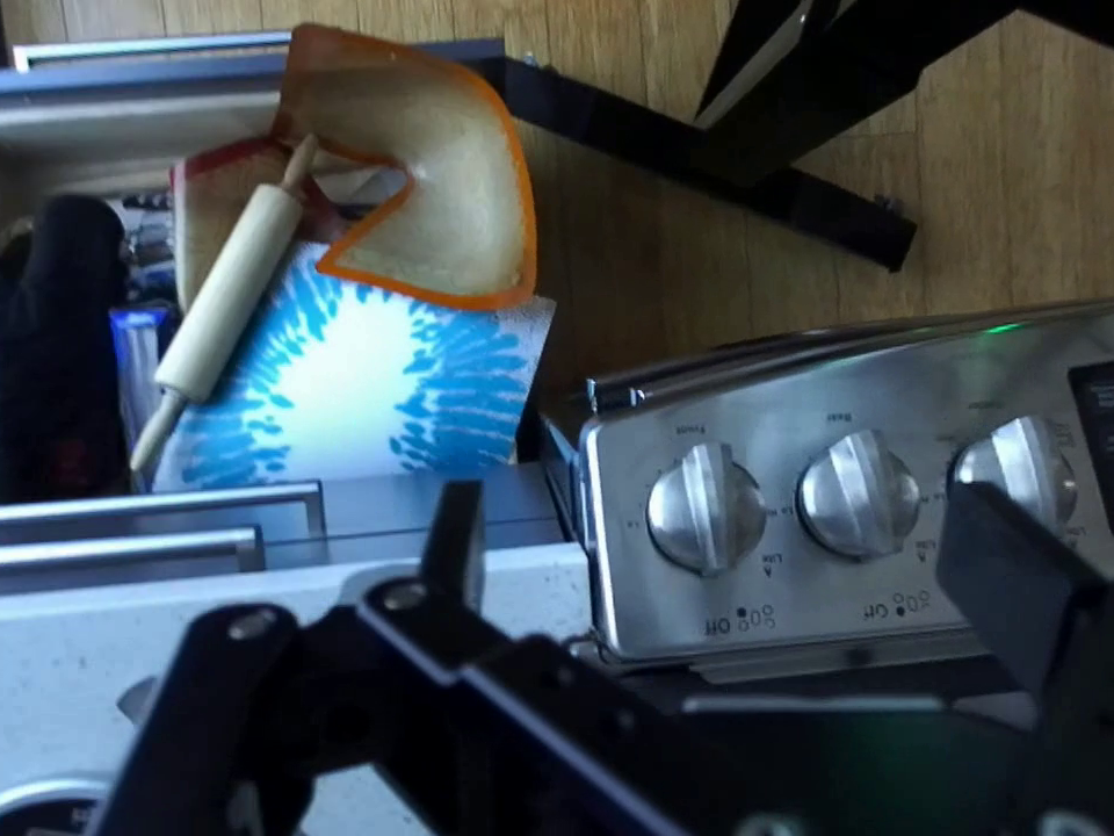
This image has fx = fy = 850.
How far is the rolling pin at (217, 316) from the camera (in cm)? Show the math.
True size ≈ 45.4 cm
Edge pixels: (135, 471), (314, 136)
Size in pixels = √((314 - 135)² + (471 - 136)²) = 380 px
Depth = focal length × true size / size in pixels = 850 × 45.4 / 380 = 101.6 cm
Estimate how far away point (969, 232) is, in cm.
131.6
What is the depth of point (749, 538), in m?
0.364
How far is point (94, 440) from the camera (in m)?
1.005
